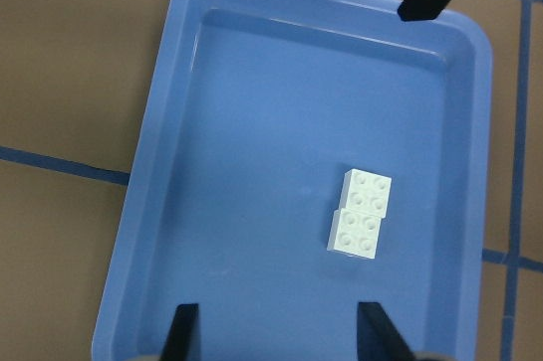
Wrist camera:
### How wide is the white block at [366, 190], so I know how far to open the claw? Tell me briefly.
Around 0.038 metres, I'd say.

